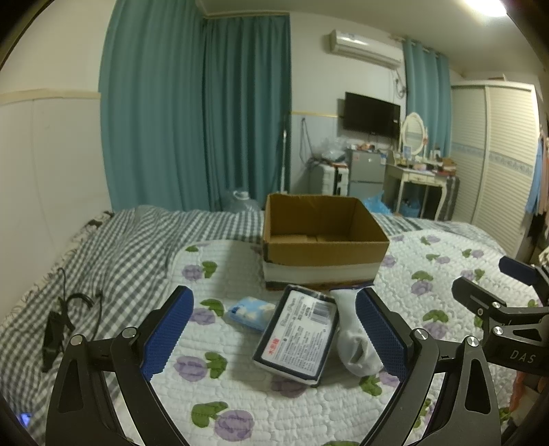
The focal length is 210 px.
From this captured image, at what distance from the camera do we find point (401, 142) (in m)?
1.89

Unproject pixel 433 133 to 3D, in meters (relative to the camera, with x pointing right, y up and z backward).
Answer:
(1.858, 1.096, -1.746)

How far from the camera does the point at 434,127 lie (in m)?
1.71

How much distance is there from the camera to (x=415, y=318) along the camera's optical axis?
28.0cm

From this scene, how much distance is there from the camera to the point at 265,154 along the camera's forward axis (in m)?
2.05

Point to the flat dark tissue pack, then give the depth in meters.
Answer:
[297,336], 0.199 meters

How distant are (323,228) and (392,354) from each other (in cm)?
41.9

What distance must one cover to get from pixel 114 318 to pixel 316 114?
6.990 ft

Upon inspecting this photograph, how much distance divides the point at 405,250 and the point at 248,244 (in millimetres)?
379

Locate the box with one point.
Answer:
[323,240]

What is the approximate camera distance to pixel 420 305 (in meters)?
0.30

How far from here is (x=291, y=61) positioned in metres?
1.55

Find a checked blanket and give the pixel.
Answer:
[113, 247]

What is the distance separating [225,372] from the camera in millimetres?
196

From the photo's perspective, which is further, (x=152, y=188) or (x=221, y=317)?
(x=152, y=188)

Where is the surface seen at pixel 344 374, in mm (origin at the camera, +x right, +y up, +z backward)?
(82, -171, -193)

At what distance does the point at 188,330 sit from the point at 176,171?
130.0 centimetres

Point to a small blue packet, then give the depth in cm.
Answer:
(250, 312), 25.8 cm

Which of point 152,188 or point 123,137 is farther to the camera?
point 152,188

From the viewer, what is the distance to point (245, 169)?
208.6 cm

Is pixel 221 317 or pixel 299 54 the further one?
pixel 299 54
